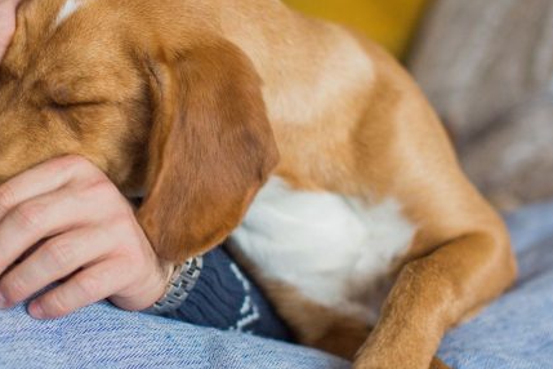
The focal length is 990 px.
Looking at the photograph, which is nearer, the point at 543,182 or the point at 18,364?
the point at 18,364

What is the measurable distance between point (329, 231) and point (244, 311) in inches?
7.9

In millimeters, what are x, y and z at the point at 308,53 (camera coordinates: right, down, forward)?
(53, -215, 1629)

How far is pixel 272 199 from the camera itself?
5.40 ft

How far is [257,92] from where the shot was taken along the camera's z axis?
1.42 m

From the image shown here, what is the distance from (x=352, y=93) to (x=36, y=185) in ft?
2.11

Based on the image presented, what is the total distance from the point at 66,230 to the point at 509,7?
1.45 m

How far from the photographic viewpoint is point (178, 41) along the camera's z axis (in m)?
1.46

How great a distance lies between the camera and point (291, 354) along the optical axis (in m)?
1.33

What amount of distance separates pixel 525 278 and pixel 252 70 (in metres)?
0.64

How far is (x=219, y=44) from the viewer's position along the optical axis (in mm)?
1463

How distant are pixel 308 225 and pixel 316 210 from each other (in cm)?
3

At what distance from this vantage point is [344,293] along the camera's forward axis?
173cm

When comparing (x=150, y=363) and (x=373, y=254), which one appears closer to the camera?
(x=150, y=363)

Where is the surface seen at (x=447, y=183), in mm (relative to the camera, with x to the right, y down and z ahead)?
(283, -4, 1708)

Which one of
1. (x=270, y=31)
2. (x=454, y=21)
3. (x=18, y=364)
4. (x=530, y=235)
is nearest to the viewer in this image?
(x=18, y=364)

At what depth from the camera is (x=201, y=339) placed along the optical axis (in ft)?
4.00

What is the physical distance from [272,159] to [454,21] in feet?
3.90

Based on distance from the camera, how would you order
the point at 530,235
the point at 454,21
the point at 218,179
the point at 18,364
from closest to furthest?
the point at 18,364, the point at 218,179, the point at 530,235, the point at 454,21

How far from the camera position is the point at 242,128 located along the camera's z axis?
4.42 ft

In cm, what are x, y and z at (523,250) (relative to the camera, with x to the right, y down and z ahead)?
(45, 12, 190)

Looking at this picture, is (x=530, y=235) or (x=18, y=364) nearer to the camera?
(x=18, y=364)

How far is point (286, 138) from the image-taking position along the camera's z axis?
5.20 ft
